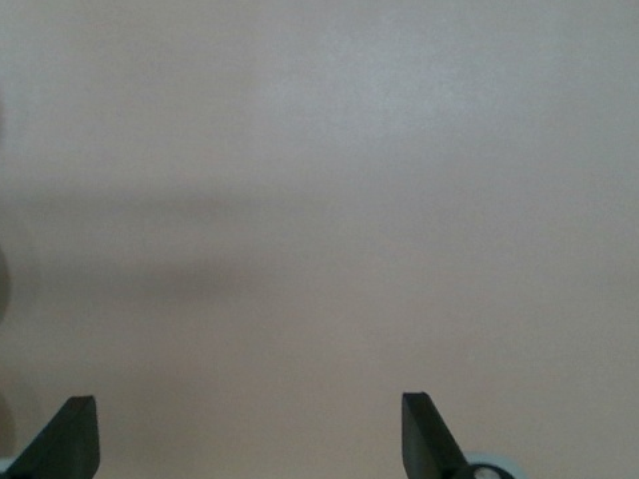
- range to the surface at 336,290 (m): 0.625
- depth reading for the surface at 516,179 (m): 0.605
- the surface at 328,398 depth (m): 0.653
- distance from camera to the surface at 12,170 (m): 0.582
